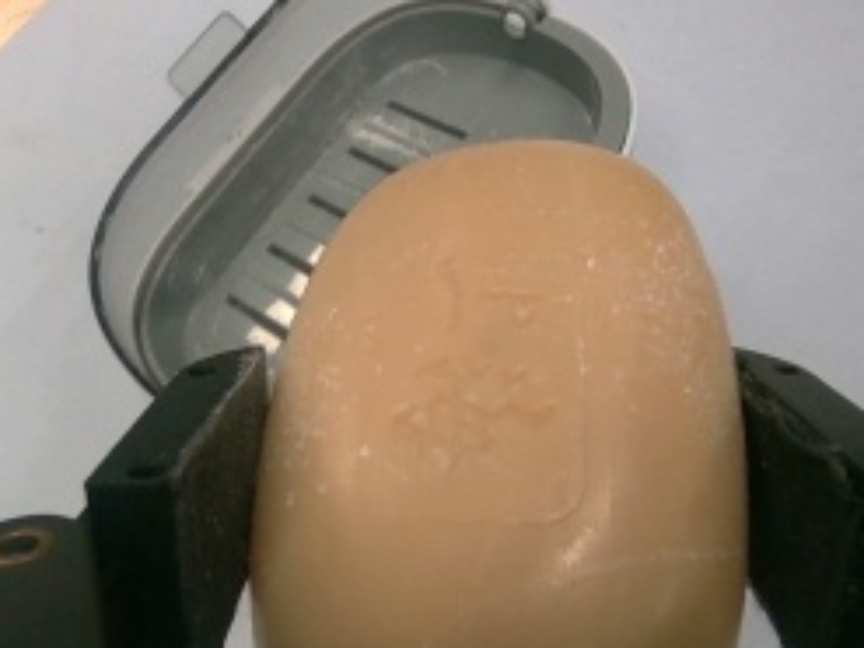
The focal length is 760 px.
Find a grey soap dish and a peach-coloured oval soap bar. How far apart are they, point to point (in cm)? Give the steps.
Grey soap dish: pixel (337, 92), depth: about 19.3 cm
Peach-coloured oval soap bar: pixel (501, 534), depth: about 7.6 cm
Gap in the image plane: about 10.0 cm
Depth gap = 19.3 - 7.6 = 11.7 cm
Total distance = sqrt(gap in the image plane^2 + depth gap^2) = sqrt(10.0^2 + 11.7^2) = 15.4 cm
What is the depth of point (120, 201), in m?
0.152
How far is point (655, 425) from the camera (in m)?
0.081
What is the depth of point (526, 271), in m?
0.088
